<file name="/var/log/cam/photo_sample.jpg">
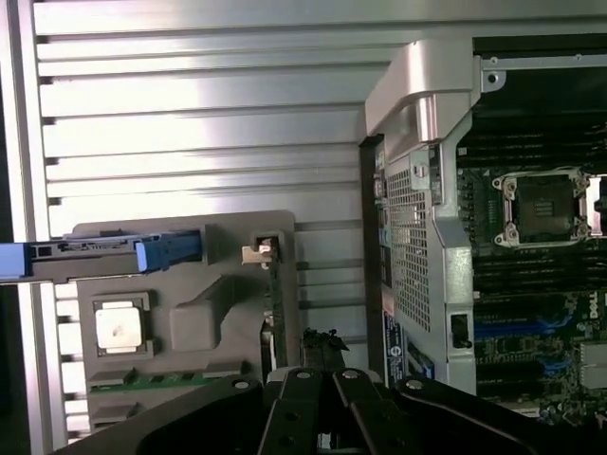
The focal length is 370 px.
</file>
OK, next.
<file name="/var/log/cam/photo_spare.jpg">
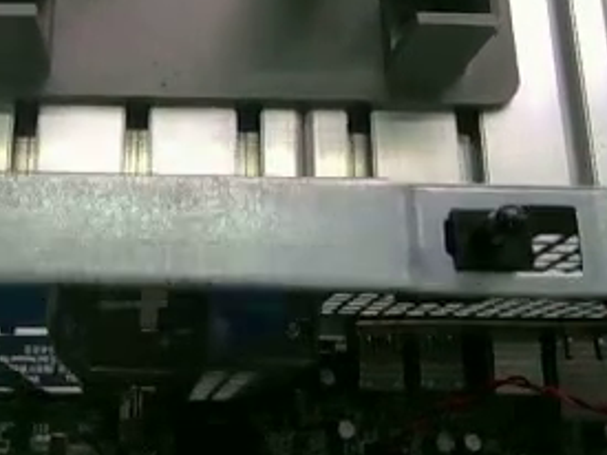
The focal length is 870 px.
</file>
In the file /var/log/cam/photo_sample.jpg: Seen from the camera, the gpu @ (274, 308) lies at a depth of 30.1 centimetres.
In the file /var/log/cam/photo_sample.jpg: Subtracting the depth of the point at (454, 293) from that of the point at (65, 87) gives 15.2 centimetres.
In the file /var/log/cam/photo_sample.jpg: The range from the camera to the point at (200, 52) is 37.1 centimetres.
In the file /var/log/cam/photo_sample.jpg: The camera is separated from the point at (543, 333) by 36.8 centimetres.
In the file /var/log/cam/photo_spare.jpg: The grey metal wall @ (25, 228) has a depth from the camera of 11.8 centimetres.
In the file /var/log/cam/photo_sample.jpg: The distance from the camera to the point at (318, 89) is 37.6 centimetres.
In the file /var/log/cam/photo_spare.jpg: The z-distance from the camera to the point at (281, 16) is 31.7 centimetres.
